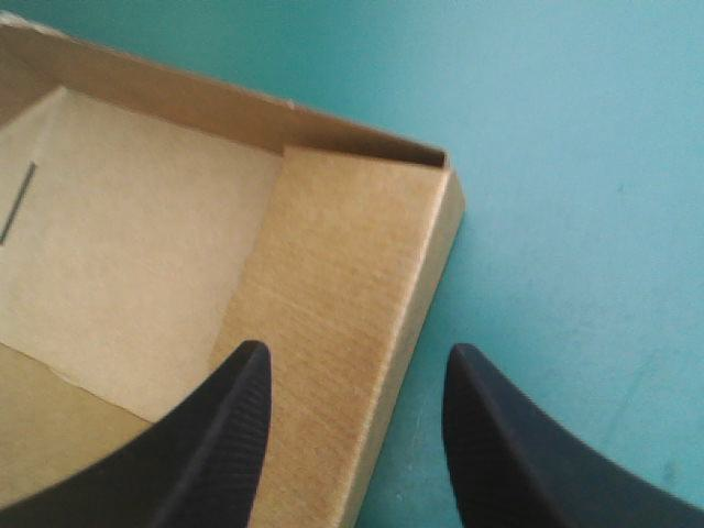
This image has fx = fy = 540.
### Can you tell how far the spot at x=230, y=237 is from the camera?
0.331 meters

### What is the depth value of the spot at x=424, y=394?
0.296 meters

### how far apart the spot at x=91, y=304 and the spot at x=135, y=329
0.035 meters

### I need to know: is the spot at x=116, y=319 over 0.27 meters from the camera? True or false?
True

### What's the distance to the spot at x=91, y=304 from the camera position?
0.346 meters

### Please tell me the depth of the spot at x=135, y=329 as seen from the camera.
0.338 meters

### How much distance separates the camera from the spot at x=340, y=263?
0.238 meters

